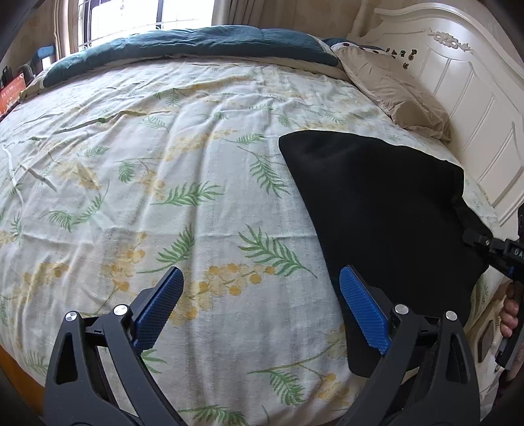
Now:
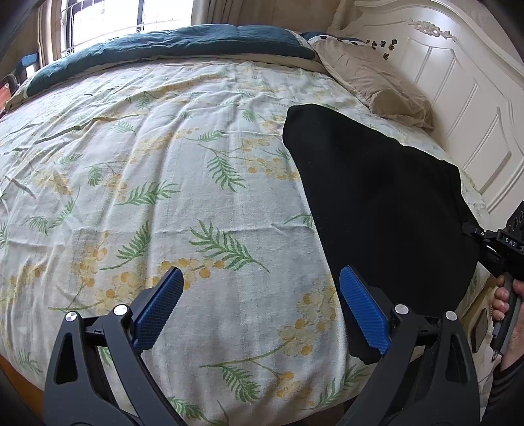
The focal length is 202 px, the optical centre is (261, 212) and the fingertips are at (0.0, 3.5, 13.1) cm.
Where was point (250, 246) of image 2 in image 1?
[299, 253]
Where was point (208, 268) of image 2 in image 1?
[259, 273]
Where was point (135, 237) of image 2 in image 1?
[179, 240]
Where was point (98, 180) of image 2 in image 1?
[131, 177]
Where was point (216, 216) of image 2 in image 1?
[264, 222]
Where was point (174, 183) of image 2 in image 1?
[216, 185]
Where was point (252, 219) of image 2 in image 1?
[298, 226]
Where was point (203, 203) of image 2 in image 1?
[249, 207]
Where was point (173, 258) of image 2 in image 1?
[221, 263]
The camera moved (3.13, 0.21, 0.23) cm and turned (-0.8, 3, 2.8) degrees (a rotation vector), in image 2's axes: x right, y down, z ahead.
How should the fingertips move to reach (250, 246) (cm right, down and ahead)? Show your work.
Match in image 1: (299, 253)
Lens distortion: small
Corrected for the turn = (299, 253) rotated by (0.8, -3, -2.8) degrees = (290, 248)
Shift in x = 290 - 250 = 40 px
Pixels from centre = 290 - 261 = 29 px
Depth = (focal length * move right - pixels from centre * move ahead) / shift = (202 * 3.13 - 29 * 0.23) / 40 = (632.26 - 6.67) / 40 = 625.59 / 40 = 15.6 cm
Right of the camera = (x - centre x) * depth / focal length = (250 - 261) * 15.6 / 202 = -0.8 cm
Down from the camera = (y - centre y) * depth / focal length = (246 - 212) * 15.6 / 202 = 2.6 cm
From the fingertips = (right, down, depth) - fingertips = (-0.8, 2.6, 15.6) - (0.0, 3.5, 13.1) = (-0.8, -0.9, 2.5) cm
Between the fingers? no
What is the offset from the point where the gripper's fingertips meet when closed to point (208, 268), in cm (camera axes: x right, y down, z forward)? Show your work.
Match in image 1: (259, 273)
Lens distortion: small
Corrected for the turn = (259, 273) rotated by (0.8, -3, -2.8) degrees = (251, 270)
Shift in x = 251 - 208 = 43 px
Pixels from centre = 251 - 261 = -10 px
Depth = (focal length * move right - pixels from centre * move ahead) / shift = (202 * 3.13 - (-10) * 0.23) / 43 = (632.26 - (-2.3)) / 43 = 634.56 / 43 = 14.8 cm
Right of the camera: about -4.0 cm
Down from the camera: about 4.3 cm
From the fingertips = (right, down, depth) - fingertips = (-4.0, 4.3, 14.8) - (0.0, 3.5, 13.1) = (-4.0, 0.8, 1.7) cm
Between the fingers? maybe
